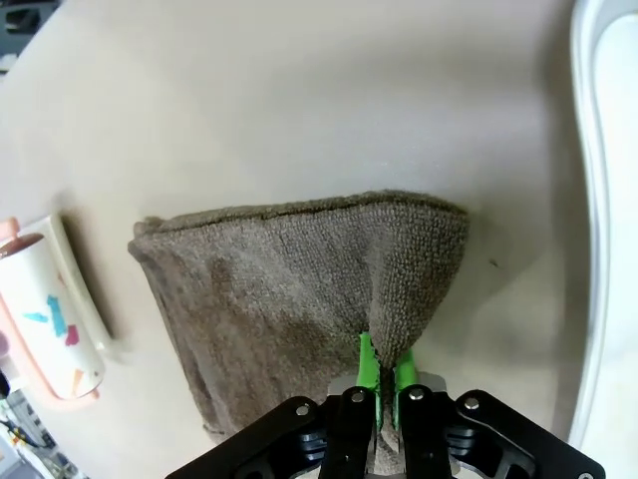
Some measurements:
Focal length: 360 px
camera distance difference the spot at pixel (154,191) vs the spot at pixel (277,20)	51 mm
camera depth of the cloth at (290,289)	154 mm
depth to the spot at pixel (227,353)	184 mm
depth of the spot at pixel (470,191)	121 mm
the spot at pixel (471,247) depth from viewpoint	128 mm
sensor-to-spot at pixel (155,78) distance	151 mm
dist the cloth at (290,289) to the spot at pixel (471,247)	76 mm
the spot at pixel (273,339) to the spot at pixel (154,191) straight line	97 mm
